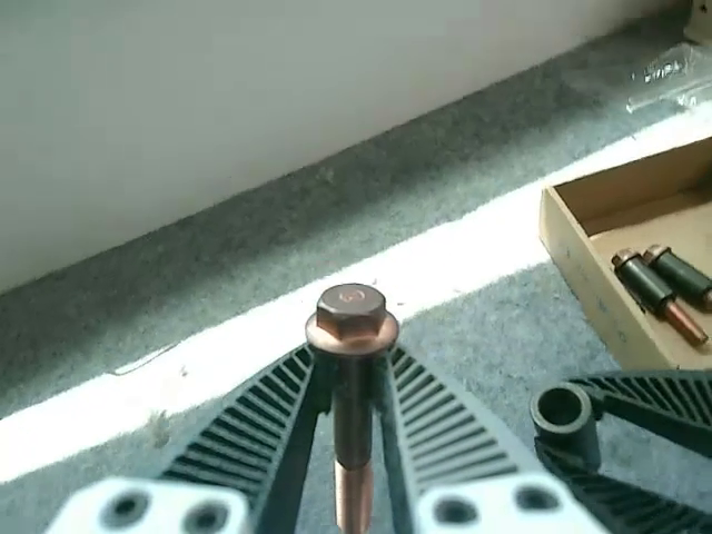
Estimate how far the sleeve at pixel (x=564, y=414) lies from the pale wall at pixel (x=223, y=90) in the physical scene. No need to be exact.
distance from the pale wall at pixel (x=223, y=90) to the sleeve at pixel (x=564, y=414) is roughly 383mm
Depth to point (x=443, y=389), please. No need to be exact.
From where the picture was taken, point (x=443, y=389) is about 106mm away.
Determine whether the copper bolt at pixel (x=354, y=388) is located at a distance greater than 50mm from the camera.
yep
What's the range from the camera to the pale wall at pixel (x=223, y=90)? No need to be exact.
Relative to the camera, the pale wall at pixel (x=223, y=90) sits at a depth of 436mm.
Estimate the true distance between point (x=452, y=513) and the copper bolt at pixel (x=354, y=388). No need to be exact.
Point (x=452, y=513) and the copper bolt at pixel (x=354, y=388) sit about 42mm from each other.
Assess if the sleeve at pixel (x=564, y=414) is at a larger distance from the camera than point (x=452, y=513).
yep
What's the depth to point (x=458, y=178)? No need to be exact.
From where the picture was taken, point (x=458, y=178) is about 448mm away.
